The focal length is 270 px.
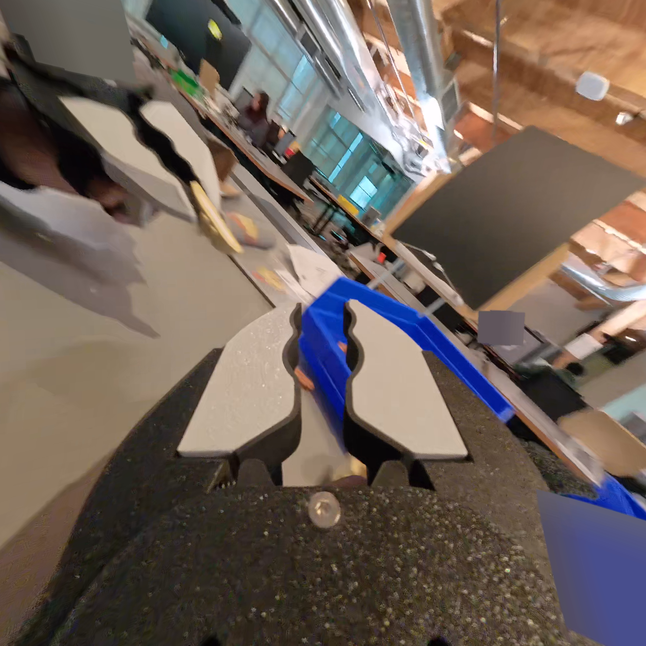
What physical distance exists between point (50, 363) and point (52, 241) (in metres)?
0.13

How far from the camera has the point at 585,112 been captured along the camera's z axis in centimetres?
329.1

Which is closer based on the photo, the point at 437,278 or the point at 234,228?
the point at 234,228

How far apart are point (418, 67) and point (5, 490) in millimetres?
4836

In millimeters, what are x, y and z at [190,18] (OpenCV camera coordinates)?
(-1869, -4290, 3816)

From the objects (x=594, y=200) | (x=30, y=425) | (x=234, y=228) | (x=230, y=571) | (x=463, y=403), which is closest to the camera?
(x=230, y=571)

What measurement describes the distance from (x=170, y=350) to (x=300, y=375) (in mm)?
131

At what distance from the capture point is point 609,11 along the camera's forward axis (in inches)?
92.81

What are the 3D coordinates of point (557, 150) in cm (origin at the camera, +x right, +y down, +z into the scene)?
(52.8, -38.9, 61.1)

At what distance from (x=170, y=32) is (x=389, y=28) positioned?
3.37 m

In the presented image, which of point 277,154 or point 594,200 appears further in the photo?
point 277,154

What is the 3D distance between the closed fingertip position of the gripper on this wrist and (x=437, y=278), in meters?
0.52

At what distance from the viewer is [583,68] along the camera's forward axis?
2504 millimetres

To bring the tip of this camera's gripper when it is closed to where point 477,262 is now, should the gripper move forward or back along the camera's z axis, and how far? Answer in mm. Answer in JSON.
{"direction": "forward", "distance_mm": 435}

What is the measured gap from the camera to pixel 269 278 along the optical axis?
434mm

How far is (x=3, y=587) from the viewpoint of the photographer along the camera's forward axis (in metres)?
0.10

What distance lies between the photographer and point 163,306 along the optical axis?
0.25 metres

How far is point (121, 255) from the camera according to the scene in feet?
0.86

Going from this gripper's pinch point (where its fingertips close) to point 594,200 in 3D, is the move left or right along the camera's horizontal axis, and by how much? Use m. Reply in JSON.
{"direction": "right", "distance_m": 0.543}

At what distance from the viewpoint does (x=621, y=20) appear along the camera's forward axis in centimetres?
234.3

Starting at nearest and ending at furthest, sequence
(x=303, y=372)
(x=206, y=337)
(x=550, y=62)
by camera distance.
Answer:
1. (x=206, y=337)
2. (x=303, y=372)
3. (x=550, y=62)

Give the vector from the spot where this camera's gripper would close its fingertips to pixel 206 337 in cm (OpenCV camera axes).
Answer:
(-11.0, 2.3, 11.3)

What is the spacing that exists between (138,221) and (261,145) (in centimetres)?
394.3

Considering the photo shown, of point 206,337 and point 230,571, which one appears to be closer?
point 230,571

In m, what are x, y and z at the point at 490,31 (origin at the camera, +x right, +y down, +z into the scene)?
(1.773, -3.091, 2.871)

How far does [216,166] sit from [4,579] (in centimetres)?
75.1

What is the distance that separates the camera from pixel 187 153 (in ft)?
0.59
